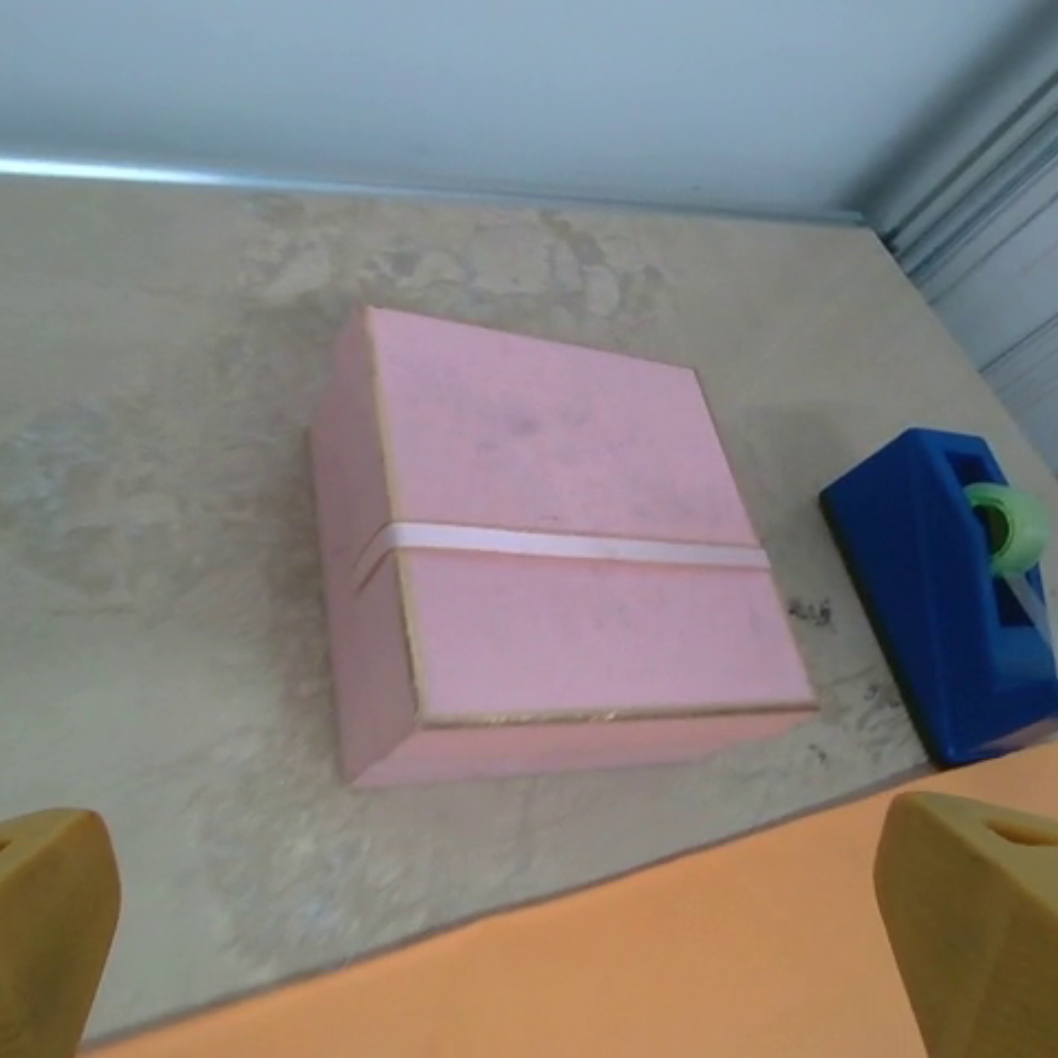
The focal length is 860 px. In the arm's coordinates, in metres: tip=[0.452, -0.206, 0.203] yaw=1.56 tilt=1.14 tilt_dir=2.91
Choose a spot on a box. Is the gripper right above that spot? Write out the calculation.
Box: pixel (556, 600)
Spot straight below the gripper: (197, 1016)
Gap right in the image ≈ 0.074 m
Gap up in the image ≈ 0.109 m
Image right, in the arm's axes = (cos(yaw), sin(yaw)) = (cos(1.56), sin(1.56)) = (0.011, 1.000)
Image up, in the arm's axes = (-sin(yaw), cos(yaw)) = (-1.000, 0.011)
Move = gap right · image right + gap up · image up = 0.074 · (0.011, 1.000) + 0.109 · (-1.000, 0.011) = (-0.108, 0.075) m
New position = tip + move = (0.452, -0.206) + (-0.108, 0.075) = (0.344, -0.131) m
Length of the move = √((-0.108)² + 0.075²) = 0.131 m
Lined up (within 0.02 m)? 0.131 ≥ 0.02, so no
